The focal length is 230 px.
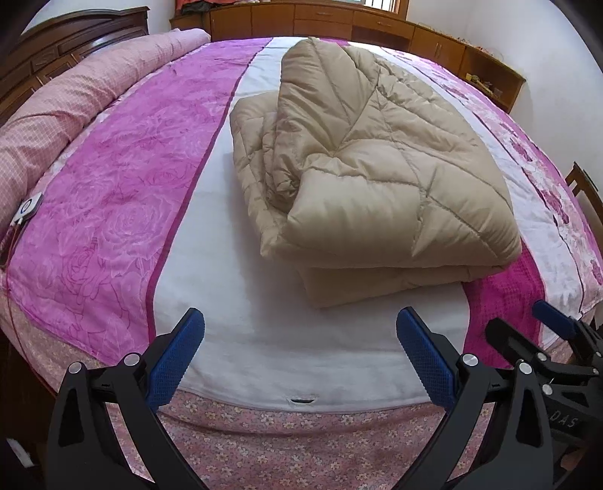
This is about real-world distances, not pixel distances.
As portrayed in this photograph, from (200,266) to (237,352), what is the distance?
8.4cm

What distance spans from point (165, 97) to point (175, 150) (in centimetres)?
32.0

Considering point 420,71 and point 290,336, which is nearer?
point 290,336

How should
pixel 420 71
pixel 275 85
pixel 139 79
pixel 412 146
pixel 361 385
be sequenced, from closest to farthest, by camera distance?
1. pixel 412 146
2. pixel 361 385
3. pixel 275 85
4. pixel 139 79
5. pixel 420 71

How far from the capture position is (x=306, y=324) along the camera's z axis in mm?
182

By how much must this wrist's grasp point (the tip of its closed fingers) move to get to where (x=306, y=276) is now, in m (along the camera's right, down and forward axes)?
(0.005, -0.012, 0.048)

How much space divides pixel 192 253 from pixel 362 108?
198 millimetres

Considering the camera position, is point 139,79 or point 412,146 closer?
point 412,146

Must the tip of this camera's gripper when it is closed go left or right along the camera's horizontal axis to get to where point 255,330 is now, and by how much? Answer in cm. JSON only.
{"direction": "left", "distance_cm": 3.6}

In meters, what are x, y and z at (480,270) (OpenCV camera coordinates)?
(0.168, 0.022, 0.167)

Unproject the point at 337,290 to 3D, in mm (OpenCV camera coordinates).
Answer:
(29, 33, 174)

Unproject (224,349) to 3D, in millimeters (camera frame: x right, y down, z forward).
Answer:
(-62, 85, 172)

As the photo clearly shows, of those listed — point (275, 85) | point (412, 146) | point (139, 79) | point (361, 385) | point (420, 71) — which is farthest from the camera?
point (420, 71)

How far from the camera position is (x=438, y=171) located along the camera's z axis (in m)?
0.126

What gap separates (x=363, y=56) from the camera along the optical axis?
6.75 inches

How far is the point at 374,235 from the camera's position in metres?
0.112

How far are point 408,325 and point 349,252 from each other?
1.82 inches

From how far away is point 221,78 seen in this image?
487 millimetres

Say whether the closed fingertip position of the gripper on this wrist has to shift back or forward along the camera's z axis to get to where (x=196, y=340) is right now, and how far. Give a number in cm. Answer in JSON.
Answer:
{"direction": "back", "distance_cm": 3.2}

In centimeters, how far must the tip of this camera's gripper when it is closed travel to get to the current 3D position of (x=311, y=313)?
5.9

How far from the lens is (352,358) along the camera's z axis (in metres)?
0.173

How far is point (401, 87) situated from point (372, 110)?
0.185 feet

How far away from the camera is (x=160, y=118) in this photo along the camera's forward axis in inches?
14.70

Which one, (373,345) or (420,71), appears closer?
(373,345)

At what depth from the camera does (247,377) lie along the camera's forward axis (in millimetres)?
166

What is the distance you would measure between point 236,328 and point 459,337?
8.10 inches

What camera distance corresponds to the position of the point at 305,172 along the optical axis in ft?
0.414
